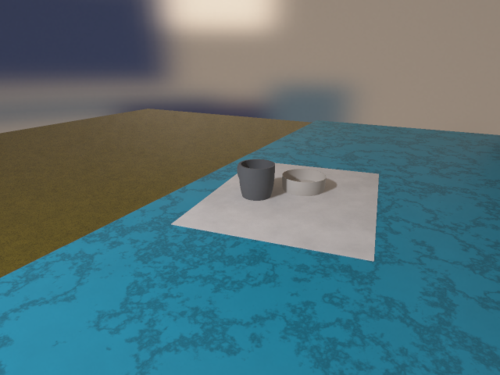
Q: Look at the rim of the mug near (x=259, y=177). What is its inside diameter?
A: 7.3 cm.
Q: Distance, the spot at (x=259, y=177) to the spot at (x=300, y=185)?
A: 10.7 cm.
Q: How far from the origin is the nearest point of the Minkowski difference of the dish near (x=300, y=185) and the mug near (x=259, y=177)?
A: 3.2 cm.
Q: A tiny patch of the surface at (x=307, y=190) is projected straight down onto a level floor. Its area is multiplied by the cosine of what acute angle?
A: 85°.
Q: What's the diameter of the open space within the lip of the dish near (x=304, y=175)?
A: 10.4 cm.
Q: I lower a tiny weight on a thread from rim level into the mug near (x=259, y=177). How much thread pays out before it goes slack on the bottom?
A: 7.4 cm.
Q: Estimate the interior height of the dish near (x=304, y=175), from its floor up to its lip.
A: 2.8 cm.
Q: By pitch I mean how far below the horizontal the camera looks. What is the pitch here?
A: 20°.
